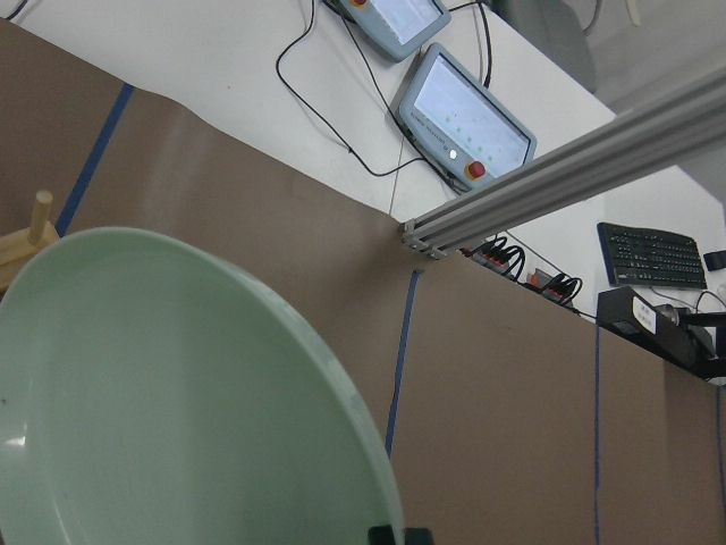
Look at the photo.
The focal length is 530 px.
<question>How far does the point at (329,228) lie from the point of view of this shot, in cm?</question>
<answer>64.5 centimeters</answer>
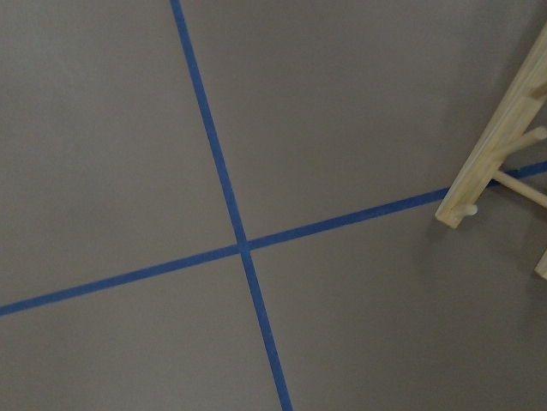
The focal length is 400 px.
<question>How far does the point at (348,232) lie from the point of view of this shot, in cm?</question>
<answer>38.2 centimeters</answer>
